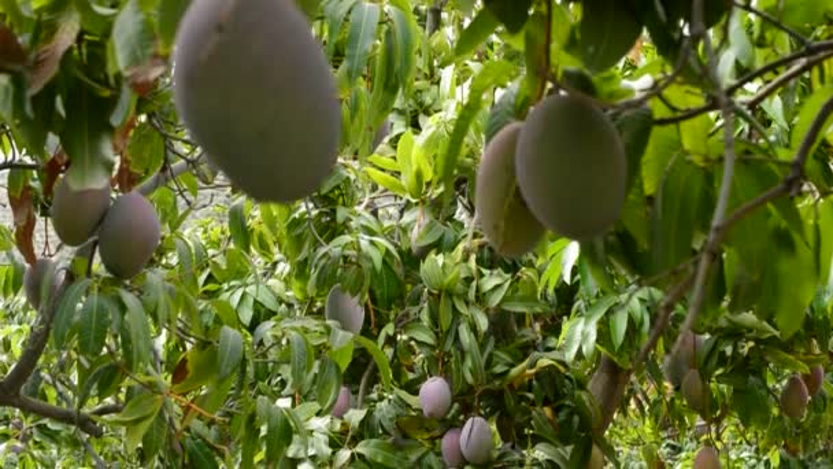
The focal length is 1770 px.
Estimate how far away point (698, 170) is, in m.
1.626
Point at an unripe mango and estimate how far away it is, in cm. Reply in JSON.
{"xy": [572, 167], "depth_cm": 138.7}
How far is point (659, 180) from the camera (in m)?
1.624
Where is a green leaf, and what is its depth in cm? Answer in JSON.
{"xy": [470, 113], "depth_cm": 165.6}
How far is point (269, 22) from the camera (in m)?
1.258
